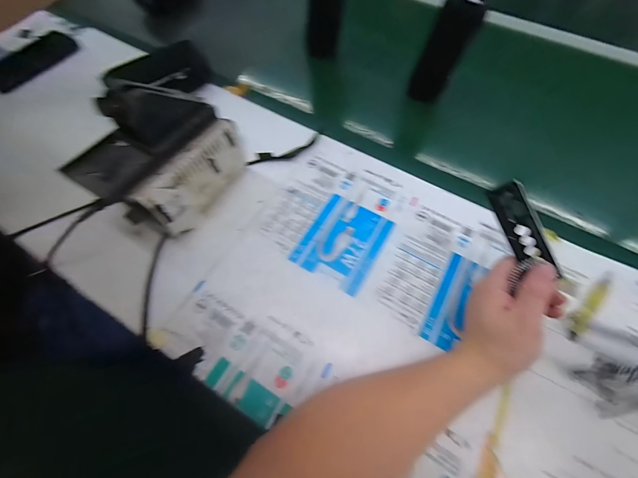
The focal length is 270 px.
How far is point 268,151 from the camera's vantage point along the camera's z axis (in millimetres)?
422

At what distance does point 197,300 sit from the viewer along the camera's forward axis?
32.3 cm

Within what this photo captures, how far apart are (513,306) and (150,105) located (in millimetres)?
395

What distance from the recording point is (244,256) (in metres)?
0.349

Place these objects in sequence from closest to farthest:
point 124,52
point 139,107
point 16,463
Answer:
point 139,107 < point 16,463 < point 124,52

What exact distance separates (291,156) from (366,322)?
0.884 ft

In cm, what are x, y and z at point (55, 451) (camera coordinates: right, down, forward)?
(-35.9, 29.0, 36.8)

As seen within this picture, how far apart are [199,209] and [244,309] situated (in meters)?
0.143

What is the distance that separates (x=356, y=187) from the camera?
39.7 cm

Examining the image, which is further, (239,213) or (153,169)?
(239,213)

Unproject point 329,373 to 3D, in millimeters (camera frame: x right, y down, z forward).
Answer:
(11, 146, 291)

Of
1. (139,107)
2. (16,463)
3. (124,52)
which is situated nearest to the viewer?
(139,107)

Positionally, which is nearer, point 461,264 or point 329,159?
point 461,264

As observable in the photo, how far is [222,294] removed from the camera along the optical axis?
328 millimetres

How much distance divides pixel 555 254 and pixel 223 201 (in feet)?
1.480

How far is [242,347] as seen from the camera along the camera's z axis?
0.302 metres

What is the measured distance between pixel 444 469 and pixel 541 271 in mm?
205

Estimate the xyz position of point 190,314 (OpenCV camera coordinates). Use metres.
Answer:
(-0.151, 0.089, 0.316)

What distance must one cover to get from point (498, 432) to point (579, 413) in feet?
0.294

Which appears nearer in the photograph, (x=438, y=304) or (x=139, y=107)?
(x=139, y=107)

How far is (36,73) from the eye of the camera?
1.812 feet

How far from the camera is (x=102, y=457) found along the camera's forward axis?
1.513 feet

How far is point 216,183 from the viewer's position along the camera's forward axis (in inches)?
13.73
